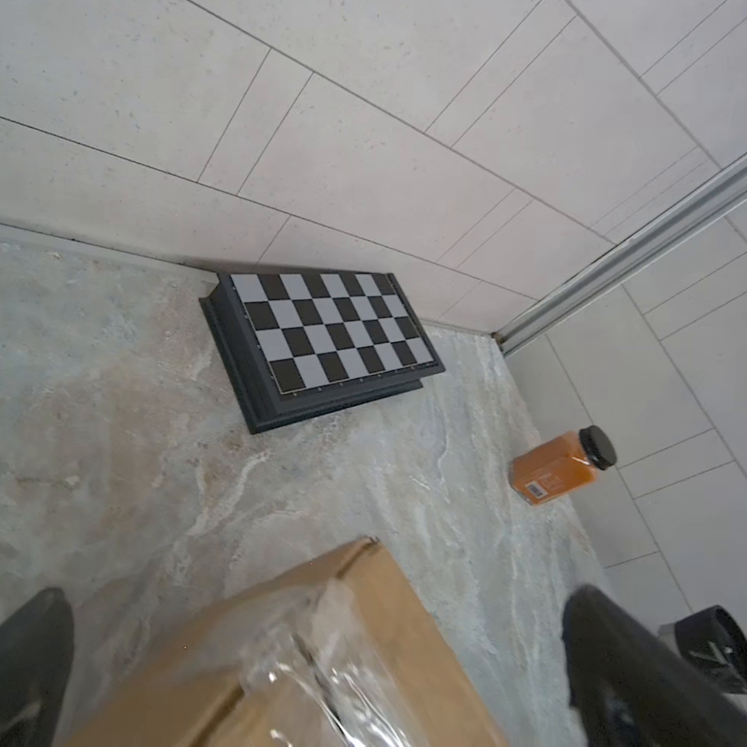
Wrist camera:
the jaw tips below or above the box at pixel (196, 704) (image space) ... above
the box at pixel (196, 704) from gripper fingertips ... 9.8 cm
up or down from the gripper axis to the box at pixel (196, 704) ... down
